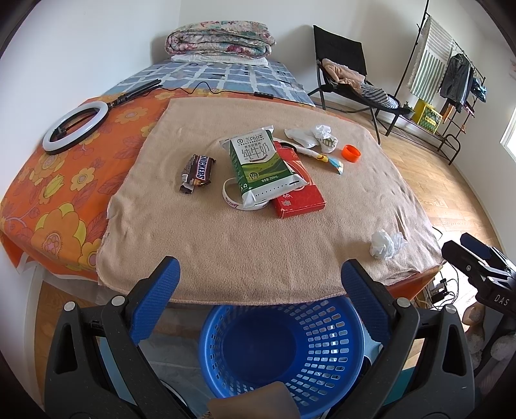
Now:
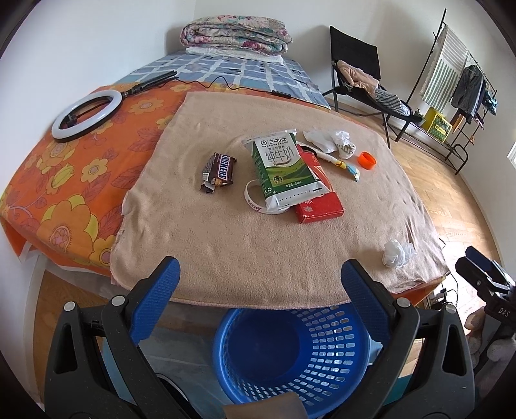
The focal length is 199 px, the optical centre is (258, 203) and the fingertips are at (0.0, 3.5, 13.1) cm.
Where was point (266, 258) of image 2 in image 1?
[245, 254]
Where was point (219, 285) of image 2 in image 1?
[198, 282]
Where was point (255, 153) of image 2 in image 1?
[232, 152]
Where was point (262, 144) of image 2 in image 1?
[238, 142]
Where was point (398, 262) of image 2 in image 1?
[386, 253]
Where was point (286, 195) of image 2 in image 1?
[262, 190]
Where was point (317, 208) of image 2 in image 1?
[296, 202]
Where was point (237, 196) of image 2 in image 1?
[215, 194]
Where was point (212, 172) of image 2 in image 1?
[190, 174]
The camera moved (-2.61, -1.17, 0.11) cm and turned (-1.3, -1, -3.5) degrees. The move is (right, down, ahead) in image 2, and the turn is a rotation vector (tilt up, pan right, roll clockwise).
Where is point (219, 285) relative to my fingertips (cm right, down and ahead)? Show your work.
Match in image 1: (198, 282)
Lens distortion: too large to triangulate
Depth by eye ≈ 20.9 cm
Right of the camera ≈ -4.5 cm
Down from the camera ≈ 9.3 cm
From the fingertips = (right, down, depth) - fingertips = (-4.5, 9.3, 20.9) - (0.0, 3.5, 13.1) = (-4.5, 5.8, 7.8) cm
Between the fingers? no
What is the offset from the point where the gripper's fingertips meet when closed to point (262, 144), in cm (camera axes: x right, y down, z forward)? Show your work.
Match in image 1: (238, 142)
Lens distortion: small
Without the rotation = (238, 142) rotated by (1.3, 1, 3.5) degrees = (245, 136)
Parallax in x = 245 - 262 = -17 px
Pixels from centre = 245 - 258 = -13 px
Depth = (focal length · move right - pixels from centre · move ahead) / parallax = (199 · (-2.61) - (-13) · 0.11) / (-17) = (-519.39 - (-1.43)) / (-17) = -517.96 / (-17) = 30.5 cm
Right of the camera ≈ 0.6 cm
Down from the camera ≈ -9.3 cm
From the fingertips = (right, down, depth) - fingertips = (0.6, -9.3, 30.5) - (0.0, 3.5, 13.1) = (0.6, -12.8, 17.4) cm
Between the fingers? no
